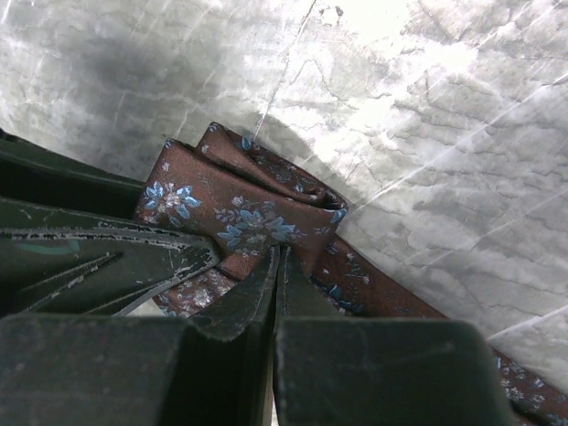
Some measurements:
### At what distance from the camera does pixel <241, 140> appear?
Approximately 5.6 in

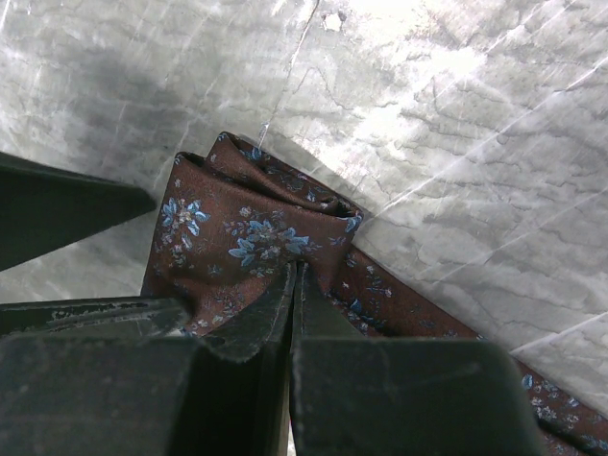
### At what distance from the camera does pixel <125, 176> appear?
Approximately 7.2 in

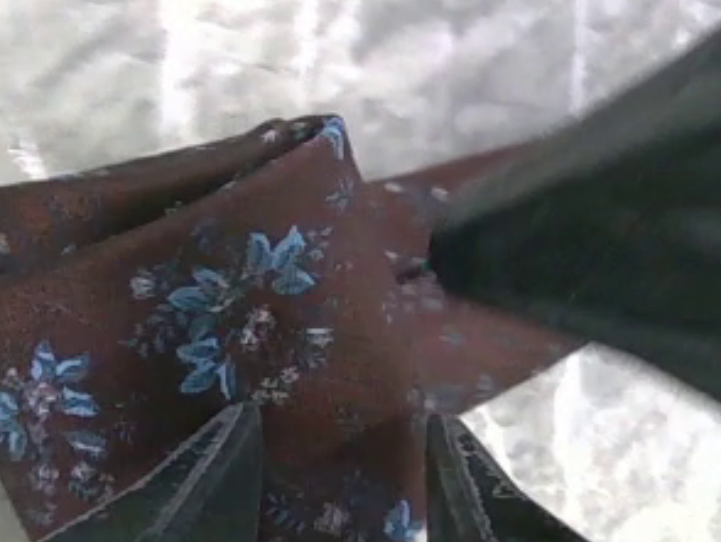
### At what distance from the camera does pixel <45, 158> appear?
Approximately 6.8 in

